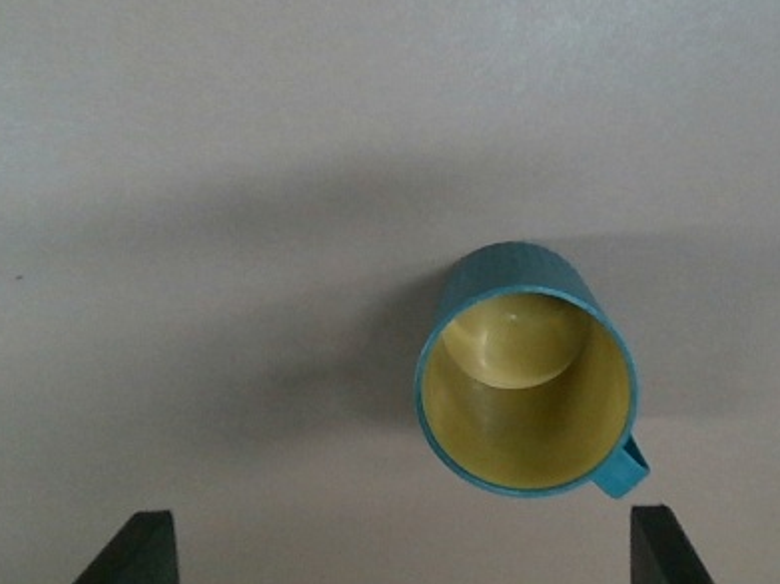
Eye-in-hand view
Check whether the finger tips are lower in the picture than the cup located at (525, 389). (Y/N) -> Y
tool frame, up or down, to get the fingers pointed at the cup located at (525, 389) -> Down
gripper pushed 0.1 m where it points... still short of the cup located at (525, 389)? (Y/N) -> Y
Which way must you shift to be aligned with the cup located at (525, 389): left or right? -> Right
